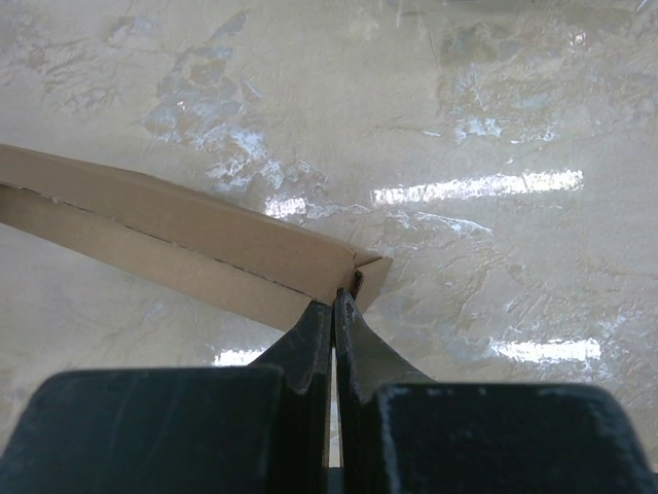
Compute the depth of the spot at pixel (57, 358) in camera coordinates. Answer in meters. about 0.332 m
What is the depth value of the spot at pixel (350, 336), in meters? about 0.100 m
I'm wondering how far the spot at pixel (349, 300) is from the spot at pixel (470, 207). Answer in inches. about 6.4 in
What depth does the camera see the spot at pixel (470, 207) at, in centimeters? about 26.7 cm
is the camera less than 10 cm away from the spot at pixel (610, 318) no
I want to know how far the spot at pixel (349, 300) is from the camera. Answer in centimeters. about 13.4 cm
